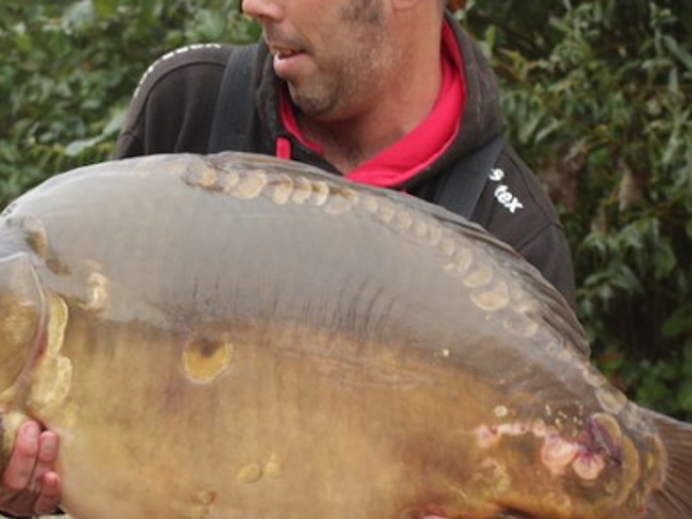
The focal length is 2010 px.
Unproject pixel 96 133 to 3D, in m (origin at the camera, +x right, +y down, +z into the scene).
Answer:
(-0.56, -0.28, 4.50)

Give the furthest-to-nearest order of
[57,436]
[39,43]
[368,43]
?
[39,43] > [368,43] > [57,436]

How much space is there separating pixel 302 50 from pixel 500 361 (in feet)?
1.69

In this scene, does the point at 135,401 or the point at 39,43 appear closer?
the point at 135,401

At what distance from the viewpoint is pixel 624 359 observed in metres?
4.14

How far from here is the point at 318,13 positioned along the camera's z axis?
7.26 ft

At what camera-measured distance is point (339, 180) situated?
1922 mm

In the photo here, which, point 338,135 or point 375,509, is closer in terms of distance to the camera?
point 375,509

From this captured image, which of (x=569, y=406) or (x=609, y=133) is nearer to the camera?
(x=569, y=406)

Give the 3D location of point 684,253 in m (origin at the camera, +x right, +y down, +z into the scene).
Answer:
(0.71, -0.01, 4.22)

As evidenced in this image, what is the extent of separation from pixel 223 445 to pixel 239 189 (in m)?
0.25

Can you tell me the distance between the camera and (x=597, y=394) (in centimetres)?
188

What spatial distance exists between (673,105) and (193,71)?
66.8 inches

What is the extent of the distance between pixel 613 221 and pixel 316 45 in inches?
75.9

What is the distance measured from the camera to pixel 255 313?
6.00 ft

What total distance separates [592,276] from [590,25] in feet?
1.95

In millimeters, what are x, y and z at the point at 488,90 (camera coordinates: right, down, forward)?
(165, -196, 2341)

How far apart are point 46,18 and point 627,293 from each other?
153cm

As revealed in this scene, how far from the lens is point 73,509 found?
1.81 m

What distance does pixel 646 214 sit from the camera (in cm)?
390

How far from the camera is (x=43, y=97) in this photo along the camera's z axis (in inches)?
187

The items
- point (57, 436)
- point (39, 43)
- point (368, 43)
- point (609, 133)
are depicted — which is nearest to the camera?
point (57, 436)

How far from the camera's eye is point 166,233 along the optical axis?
1837mm
